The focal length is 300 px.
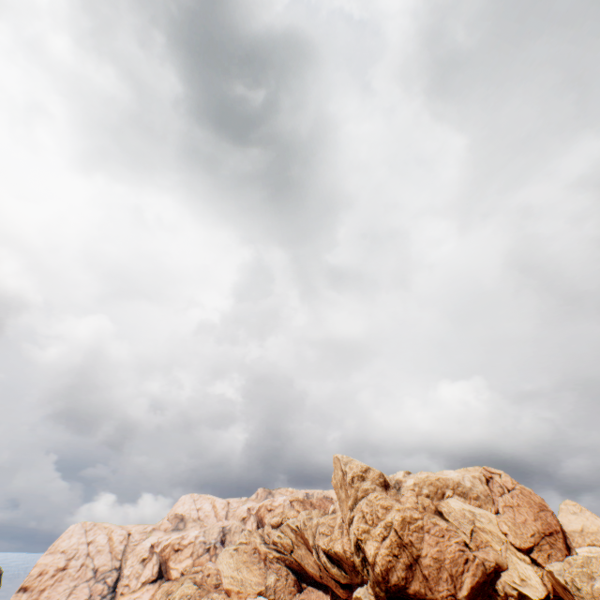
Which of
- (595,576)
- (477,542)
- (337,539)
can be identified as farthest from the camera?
(337,539)

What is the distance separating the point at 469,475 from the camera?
7331 cm

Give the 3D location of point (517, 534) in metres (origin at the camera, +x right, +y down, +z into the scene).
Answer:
(41.21, 44.60, 56.97)

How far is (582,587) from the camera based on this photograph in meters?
42.6

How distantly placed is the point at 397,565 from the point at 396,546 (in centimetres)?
269

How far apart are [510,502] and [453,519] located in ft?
47.0

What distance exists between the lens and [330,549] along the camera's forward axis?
72.2 metres

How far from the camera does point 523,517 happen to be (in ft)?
196

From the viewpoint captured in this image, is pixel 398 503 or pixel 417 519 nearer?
pixel 417 519

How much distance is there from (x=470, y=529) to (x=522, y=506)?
1274 centimetres

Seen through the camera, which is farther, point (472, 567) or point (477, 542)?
point (477, 542)

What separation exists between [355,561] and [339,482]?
17.5 meters

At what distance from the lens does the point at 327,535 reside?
75.0 meters

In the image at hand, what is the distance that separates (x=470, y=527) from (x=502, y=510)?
933 centimetres

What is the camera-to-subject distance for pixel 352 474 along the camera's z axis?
6850 centimetres

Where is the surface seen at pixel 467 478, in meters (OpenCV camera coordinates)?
(40.06, 42.75, 71.81)

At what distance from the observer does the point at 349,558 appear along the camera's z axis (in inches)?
2736

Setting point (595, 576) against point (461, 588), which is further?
point (461, 588)

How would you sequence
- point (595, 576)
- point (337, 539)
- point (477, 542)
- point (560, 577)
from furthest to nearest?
point (337, 539)
point (477, 542)
point (560, 577)
point (595, 576)

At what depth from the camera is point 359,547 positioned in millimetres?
58562

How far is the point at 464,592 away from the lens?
49.1 m

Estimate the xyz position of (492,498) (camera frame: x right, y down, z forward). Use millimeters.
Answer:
(43508, 44779, 67750)

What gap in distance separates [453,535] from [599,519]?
4326 cm
